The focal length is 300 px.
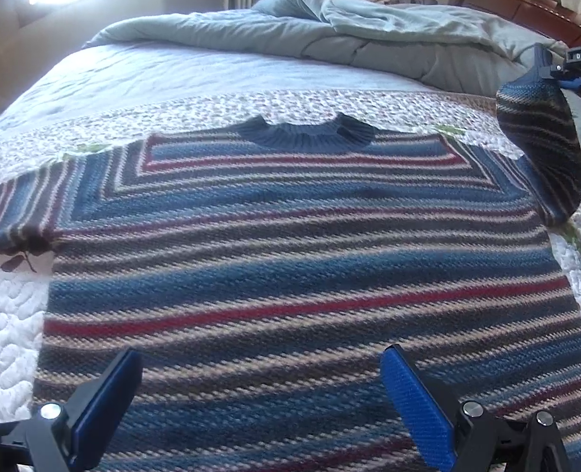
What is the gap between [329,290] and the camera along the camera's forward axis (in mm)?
206

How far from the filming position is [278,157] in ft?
1.086

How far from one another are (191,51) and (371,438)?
41.12 inches

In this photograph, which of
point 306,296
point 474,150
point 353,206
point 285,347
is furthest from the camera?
point 474,150

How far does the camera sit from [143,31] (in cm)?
84.3

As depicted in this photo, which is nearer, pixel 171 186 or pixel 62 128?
pixel 171 186

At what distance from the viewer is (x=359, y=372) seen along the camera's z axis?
16.6cm

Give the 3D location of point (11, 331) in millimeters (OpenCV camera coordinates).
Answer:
(-231, 74, 155)

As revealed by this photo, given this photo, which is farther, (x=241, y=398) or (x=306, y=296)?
(x=306, y=296)

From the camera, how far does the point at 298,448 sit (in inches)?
5.29

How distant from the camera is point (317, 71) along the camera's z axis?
66.1cm

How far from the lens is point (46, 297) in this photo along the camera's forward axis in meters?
0.186

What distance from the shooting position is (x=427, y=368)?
0.168 metres

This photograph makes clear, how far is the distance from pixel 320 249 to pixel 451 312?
116mm

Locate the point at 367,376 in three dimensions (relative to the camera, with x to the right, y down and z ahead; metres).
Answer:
(0.050, 0.085, 0.165)

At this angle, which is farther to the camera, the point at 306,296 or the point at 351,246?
the point at 351,246

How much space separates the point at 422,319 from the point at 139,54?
1.100 m

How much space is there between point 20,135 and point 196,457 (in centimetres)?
70.9

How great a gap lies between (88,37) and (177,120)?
1.711 metres

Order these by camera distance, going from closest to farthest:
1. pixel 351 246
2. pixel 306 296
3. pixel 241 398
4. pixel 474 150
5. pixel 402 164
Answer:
pixel 241 398, pixel 306 296, pixel 351 246, pixel 402 164, pixel 474 150

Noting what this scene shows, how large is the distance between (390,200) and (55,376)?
32.2 centimetres

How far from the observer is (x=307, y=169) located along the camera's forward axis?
31.5 centimetres

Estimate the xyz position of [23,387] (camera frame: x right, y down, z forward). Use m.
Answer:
(-0.193, 0.107, 0.128)
